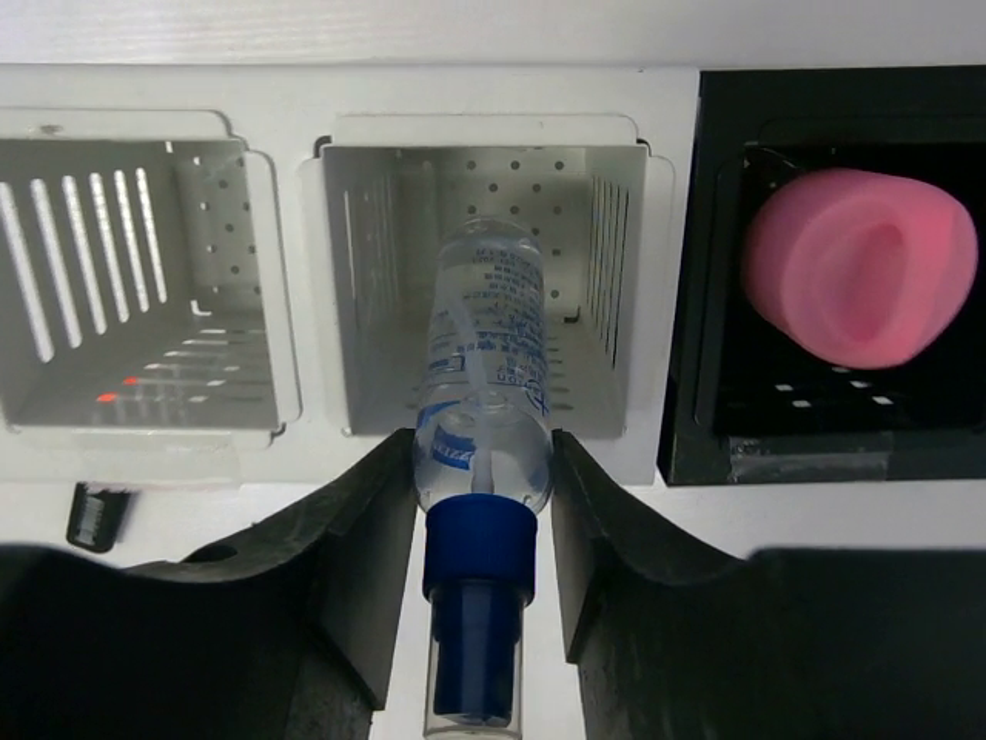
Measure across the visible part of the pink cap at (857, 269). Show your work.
Actual size ~ 4.1 cm
Edge pixels: (842, 365), (874, 173)
Apparent size = sqrt((874 - 842)**2 + (365 - 173)**2) = 195 px
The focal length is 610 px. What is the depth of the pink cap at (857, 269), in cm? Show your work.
Distance from the camera = focal length * actual size / apparent size = 610 * 4.1 / 195 = 12.8 cm
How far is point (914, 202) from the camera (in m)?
0.120
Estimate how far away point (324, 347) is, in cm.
15.3
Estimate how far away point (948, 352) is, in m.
0.169
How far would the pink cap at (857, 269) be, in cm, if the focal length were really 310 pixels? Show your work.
Distance from the camera = focal length * actual size / apparent size = 310 * 4.1 / 195 = 6.5 cm
